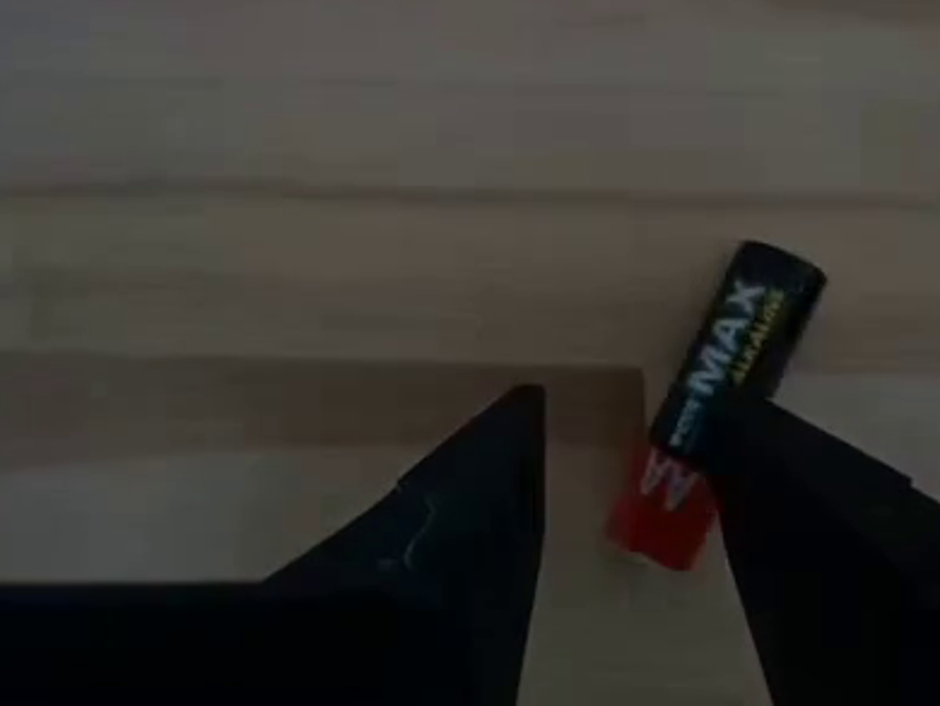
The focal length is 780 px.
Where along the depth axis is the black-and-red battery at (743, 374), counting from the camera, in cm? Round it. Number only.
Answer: 11
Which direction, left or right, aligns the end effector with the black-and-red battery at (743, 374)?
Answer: right
